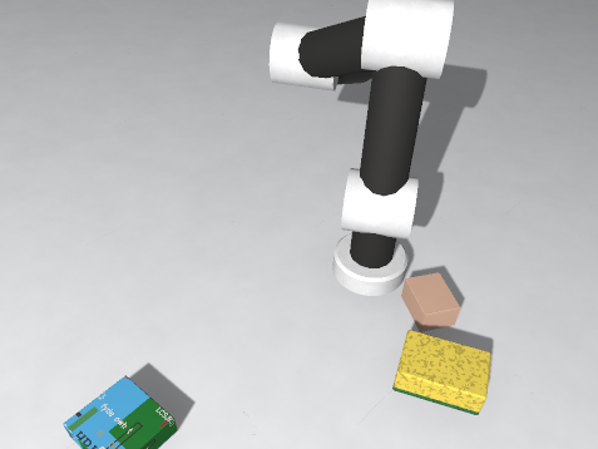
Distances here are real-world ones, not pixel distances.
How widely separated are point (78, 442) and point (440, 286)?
445 mm

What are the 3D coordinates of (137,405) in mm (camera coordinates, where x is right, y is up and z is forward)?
(-164, -186, 535)

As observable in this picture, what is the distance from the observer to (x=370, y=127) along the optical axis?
1.920 feet

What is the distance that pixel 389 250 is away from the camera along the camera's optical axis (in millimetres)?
666

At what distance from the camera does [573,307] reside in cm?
67.7

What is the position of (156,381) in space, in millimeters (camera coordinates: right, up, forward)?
(-159, -177, 588)

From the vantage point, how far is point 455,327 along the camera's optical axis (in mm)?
649

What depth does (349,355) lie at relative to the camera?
61.6 centimetres

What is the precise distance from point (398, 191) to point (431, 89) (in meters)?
0.638

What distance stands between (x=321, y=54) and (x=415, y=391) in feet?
1.350

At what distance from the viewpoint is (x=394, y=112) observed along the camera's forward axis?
22.05 inches

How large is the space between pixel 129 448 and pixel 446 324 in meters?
0.391

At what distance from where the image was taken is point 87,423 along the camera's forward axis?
1.709 ft

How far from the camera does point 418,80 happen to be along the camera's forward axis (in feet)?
1.796

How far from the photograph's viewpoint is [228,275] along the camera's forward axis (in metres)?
0.715

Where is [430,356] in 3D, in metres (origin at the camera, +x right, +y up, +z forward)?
(0.150, -0.150, 0.571)

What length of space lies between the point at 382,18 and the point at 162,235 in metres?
0.441
